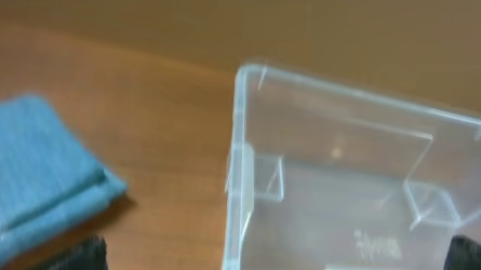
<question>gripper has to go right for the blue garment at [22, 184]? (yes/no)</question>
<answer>No</answer>
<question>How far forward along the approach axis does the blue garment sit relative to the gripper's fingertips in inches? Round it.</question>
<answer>8</answer>
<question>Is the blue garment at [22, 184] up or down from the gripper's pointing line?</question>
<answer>down</answer>
